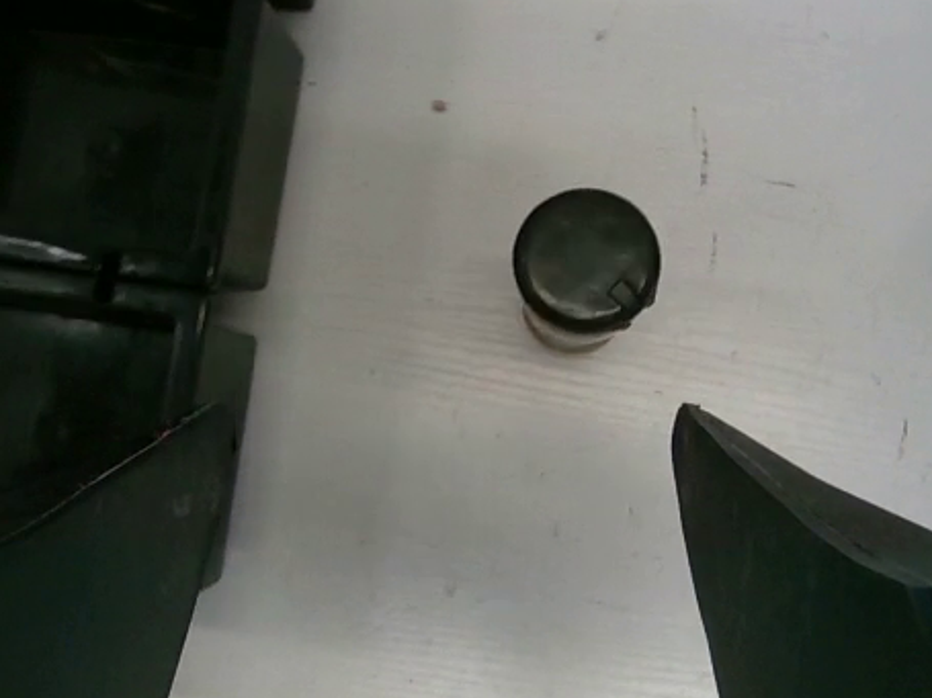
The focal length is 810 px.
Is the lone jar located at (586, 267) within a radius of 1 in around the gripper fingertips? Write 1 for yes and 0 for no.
0

